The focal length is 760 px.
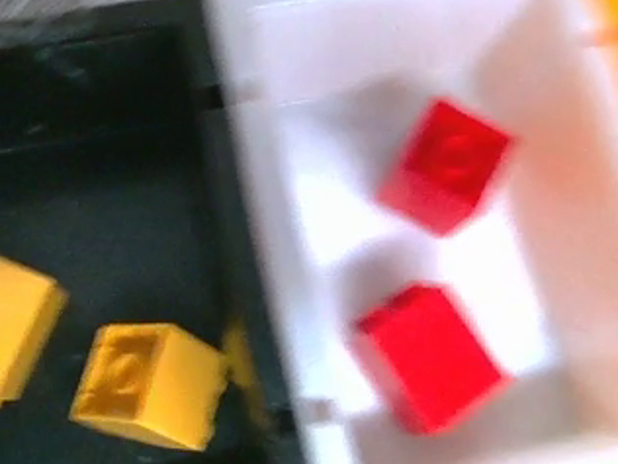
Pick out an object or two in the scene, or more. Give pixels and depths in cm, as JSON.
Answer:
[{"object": "white bin", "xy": [302, 85], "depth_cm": 28.0}]

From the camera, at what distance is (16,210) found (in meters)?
0.271

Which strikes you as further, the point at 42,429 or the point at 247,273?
the point at 42,429

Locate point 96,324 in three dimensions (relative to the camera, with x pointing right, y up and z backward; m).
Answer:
(-0.074, -0.032, -0.266)

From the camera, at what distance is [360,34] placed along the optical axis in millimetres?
250

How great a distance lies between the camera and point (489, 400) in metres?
0.282

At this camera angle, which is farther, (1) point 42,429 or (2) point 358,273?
(2) point 358,273

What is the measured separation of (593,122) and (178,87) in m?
0.127

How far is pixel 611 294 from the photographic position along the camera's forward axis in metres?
0.243

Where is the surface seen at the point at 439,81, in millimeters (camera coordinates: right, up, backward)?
(51, 60, -299)

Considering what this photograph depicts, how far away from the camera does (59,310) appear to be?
26.5 centimetres

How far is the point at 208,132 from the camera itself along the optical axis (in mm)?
209

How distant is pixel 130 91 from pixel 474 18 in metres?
0.119

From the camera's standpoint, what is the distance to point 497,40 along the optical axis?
272 mm

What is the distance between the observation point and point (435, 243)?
29.3cm

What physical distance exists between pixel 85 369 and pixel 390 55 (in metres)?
0.152

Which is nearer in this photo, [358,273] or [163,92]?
[163,92]

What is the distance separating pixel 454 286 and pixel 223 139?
0.397 feet
